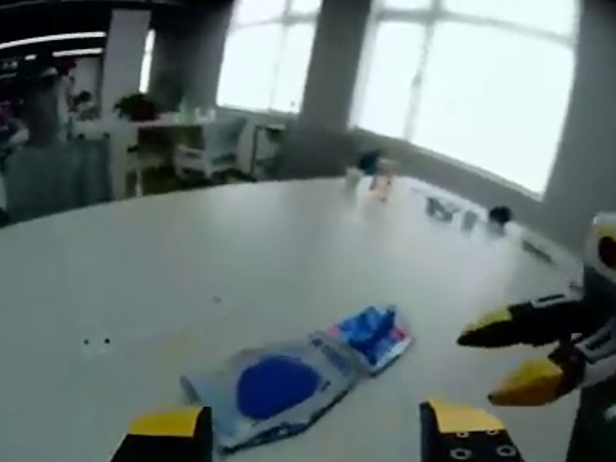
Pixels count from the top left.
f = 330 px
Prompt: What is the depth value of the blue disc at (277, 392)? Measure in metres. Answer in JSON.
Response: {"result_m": 0.357}

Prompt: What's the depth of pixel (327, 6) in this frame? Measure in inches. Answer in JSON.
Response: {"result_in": 104.3}

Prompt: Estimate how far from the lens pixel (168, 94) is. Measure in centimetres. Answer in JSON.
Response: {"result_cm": 495.2}

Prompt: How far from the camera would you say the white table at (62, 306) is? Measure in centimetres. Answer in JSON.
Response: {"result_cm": 42.1}

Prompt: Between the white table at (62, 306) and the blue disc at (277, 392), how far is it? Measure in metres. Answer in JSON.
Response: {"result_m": 0.388}

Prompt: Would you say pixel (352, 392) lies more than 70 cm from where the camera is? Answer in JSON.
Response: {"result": false}

